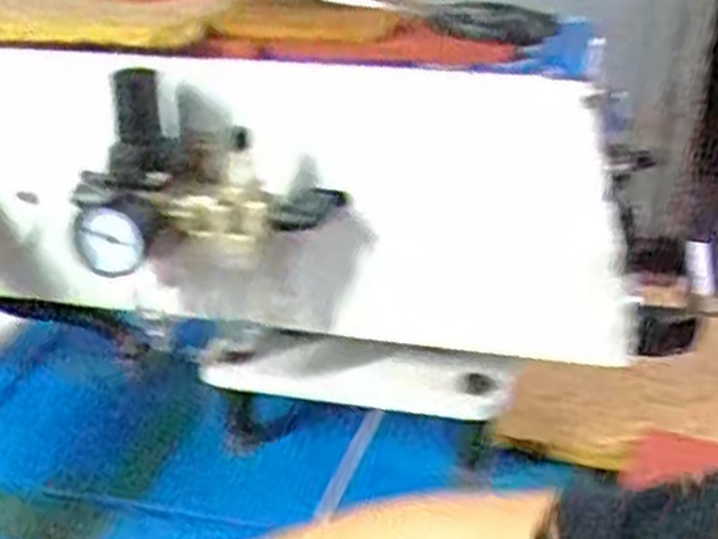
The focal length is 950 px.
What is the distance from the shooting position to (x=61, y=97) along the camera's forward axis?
1.768ft

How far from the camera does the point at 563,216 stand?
56.7cm

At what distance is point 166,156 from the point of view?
1.724ft

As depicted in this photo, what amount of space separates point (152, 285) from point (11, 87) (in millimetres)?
139

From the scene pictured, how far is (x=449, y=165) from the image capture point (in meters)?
0.552

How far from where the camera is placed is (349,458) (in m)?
0.619

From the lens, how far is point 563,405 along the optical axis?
26.59 inches

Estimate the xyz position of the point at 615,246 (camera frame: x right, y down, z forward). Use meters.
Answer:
(0.154, -0.014, 0.575)

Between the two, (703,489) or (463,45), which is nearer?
(703,489)

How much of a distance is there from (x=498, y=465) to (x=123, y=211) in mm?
295

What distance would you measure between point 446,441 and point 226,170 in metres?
0.224

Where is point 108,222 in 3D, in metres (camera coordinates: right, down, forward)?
(-0.129, -0.024, 0.489)

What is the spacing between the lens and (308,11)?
56.1cm

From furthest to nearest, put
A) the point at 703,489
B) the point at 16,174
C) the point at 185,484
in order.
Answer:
the point at 185,484
the point at 16,174
the point at 703,489

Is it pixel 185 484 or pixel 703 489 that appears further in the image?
pixel 185 484

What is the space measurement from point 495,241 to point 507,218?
0.086 feet

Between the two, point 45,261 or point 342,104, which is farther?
point 45,261

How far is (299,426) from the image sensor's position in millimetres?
609

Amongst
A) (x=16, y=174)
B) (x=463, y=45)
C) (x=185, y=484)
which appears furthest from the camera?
(x=185, y=484)

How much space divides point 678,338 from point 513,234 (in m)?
0.115

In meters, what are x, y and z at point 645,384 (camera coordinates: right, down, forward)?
(0.201, 0.081, 0.673)

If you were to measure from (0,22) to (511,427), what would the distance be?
0.413 meters

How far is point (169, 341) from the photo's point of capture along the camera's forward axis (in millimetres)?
574
